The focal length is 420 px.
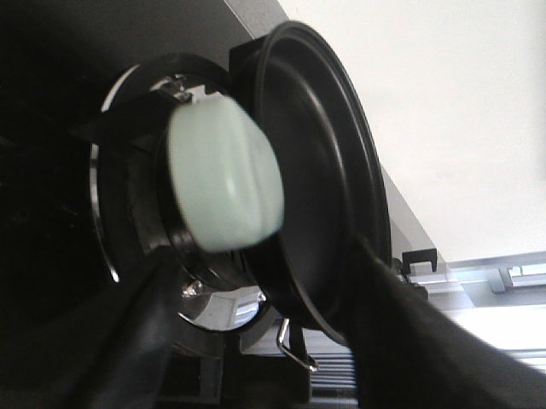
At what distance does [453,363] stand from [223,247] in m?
0.051

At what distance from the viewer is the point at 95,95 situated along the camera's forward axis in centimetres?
20.5

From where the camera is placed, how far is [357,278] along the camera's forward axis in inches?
4.31

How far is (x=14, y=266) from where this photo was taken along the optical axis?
0.512ft

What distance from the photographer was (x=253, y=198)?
93 mm

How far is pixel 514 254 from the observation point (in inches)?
43.07

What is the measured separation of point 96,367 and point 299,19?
45.9 cm

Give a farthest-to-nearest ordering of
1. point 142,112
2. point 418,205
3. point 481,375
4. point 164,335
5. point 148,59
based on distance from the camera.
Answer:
point 418,205 → point 148,59 → point 142,112 → point 164,335 → point 481,375

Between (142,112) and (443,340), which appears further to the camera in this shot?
(142,112)

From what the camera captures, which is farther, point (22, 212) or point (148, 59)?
point (148, 59)

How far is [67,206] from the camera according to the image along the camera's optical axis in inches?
7.09

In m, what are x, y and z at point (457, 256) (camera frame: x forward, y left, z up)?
(1.133, -0.495, -0.190)

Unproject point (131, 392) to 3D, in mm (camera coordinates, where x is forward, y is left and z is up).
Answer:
(84, 28, -41)

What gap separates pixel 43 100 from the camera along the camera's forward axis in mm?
180

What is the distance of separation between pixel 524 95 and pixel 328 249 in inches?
17.52

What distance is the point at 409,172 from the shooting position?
75.6cm

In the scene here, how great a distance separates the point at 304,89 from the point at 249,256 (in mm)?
140

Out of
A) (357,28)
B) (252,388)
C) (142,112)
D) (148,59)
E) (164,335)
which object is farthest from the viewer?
(357,28)

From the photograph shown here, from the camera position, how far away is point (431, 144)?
672 millimetres

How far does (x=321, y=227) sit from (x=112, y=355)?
0.670ft

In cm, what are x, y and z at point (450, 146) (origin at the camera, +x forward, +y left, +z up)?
(67.4, -28.2, 6.3)

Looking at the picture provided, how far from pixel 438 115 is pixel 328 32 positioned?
22.5cm

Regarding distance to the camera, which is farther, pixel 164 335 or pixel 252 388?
pixel 252 388
